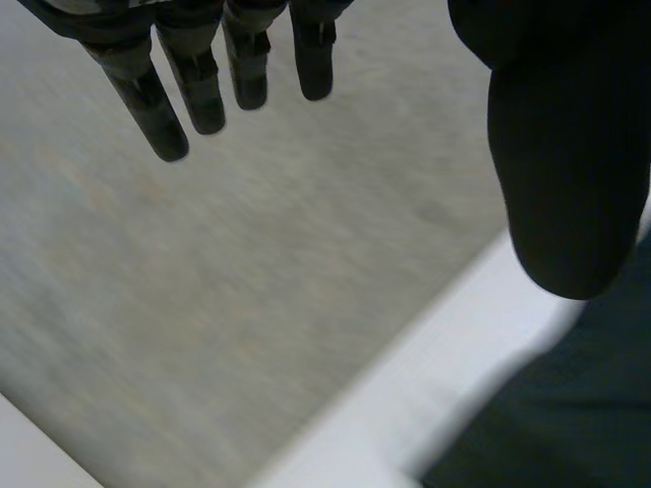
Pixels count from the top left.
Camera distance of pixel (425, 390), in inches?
19.0in
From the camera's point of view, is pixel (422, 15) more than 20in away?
yes
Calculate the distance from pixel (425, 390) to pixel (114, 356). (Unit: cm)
41.7cm
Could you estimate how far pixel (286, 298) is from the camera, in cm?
57.6cm
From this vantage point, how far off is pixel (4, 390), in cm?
52.6cm
